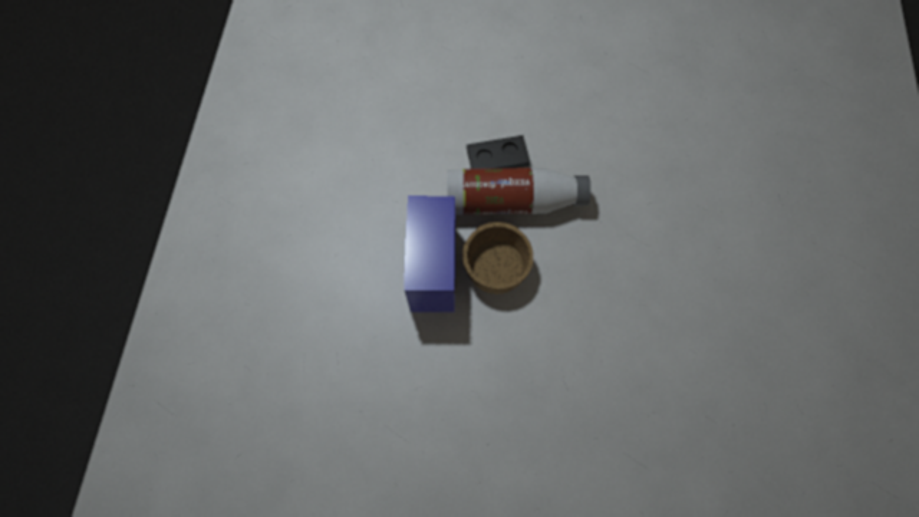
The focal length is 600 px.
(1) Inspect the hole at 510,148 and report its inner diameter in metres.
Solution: 0.017 m.
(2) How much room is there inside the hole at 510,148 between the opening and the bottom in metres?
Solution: 0.006 m.
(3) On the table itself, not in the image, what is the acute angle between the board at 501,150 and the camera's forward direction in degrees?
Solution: 79°.
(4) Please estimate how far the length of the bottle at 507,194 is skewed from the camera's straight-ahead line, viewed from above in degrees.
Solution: 89°.
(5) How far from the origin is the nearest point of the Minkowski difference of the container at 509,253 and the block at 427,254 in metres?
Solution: 0.008 m.
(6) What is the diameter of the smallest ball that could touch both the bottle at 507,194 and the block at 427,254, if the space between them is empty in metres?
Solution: 0.005 m.
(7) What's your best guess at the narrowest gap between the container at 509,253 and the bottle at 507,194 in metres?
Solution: 0.016 m.
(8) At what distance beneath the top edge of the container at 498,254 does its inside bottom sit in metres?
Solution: 0.028 m.
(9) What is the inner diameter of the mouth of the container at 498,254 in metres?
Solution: 0.058 m.
